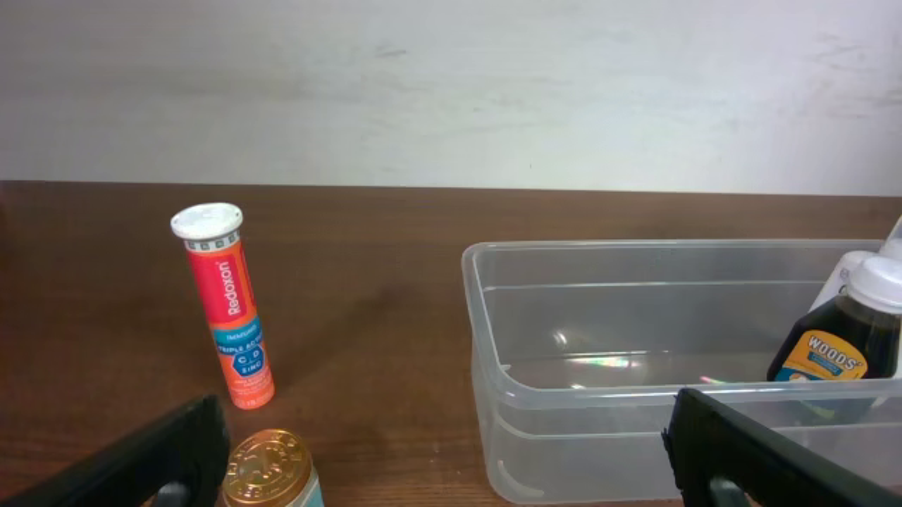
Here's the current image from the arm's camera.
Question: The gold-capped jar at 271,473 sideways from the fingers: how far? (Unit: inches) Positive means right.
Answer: -3.2

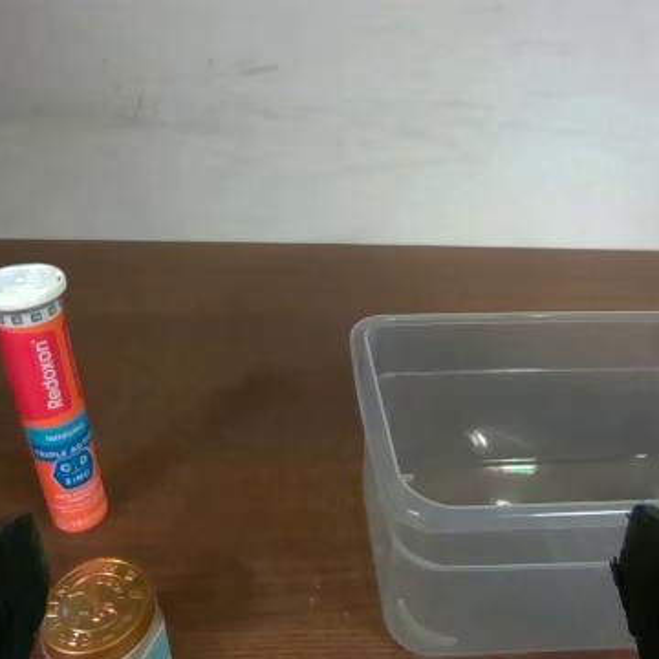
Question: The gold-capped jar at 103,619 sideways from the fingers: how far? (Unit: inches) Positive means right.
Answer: -3.2

